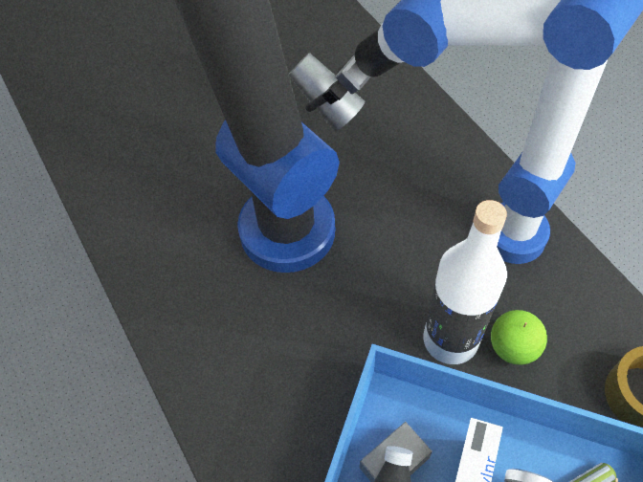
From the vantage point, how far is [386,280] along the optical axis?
0.947m

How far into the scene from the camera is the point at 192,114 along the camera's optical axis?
3.716 feet

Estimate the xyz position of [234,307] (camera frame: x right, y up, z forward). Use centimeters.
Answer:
(-12.2, -9.3, 93.3)

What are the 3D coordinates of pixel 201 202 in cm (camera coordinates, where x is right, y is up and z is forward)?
(-18.6, 6.0, 103.3)

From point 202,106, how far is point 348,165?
283 millimetres

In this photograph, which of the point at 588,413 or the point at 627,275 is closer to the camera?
the point at 588,413

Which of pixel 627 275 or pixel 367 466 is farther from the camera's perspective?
pixel 627 275

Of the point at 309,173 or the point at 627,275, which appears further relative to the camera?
the point at 627,275

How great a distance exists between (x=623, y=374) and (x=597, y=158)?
3.853 ft

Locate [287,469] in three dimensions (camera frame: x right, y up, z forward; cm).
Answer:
(-4.2, -28.0, 81.2)

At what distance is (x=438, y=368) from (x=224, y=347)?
29.4 centimetres

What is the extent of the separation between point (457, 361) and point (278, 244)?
0.975ft

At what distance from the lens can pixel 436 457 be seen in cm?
80.8

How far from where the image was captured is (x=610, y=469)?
76.8 centimetres

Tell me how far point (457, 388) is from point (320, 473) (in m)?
0.199

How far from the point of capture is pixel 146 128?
1118mm

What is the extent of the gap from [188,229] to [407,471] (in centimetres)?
49.1

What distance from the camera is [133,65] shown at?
1201 millimetres

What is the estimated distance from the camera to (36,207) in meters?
1.810

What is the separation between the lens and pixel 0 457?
1.453 metres

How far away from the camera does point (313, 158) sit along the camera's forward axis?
0.792 meters
